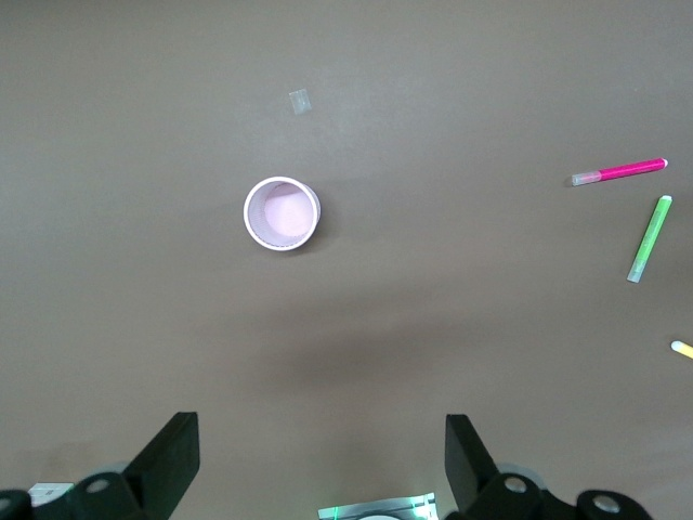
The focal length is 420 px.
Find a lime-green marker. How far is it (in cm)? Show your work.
Position in the image: (665, 200)
Opposite edges: (631, 280), (668, 195)
Apparent size = √((668 - 631)² + (280 - 195)²) = 93 px
Actual size ≈ 13.1 cm
Distance from the camera = focal length × actual size / apparent size = 420 × 13.1 / 93 = 59.2 cm
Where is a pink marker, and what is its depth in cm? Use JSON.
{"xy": [653, 165], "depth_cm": 59.3}
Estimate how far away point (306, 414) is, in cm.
67.0
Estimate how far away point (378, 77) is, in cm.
57.8
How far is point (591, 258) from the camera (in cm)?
61.9
